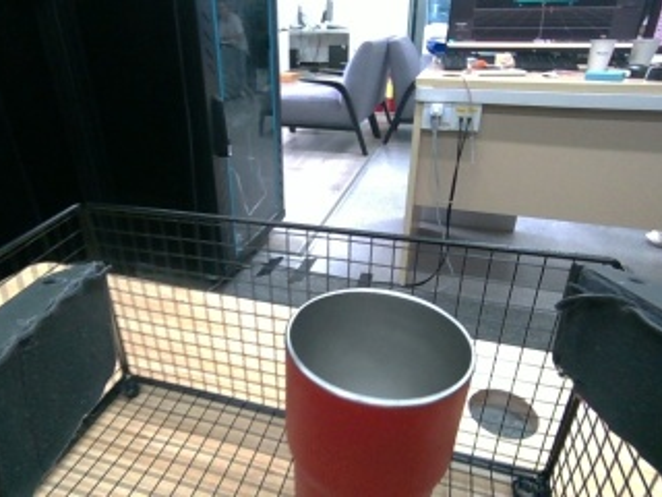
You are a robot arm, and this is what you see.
- point (164, 75) vs point (313, 307) farther: Point (164, 75)
- front-most of point (104, 63), the chair at (344, 94): Point (104, 63)
- lens-to-office desk at (572, 156) distance: 139.0 centimeters
- red metal cup position in the image: (379, 404)
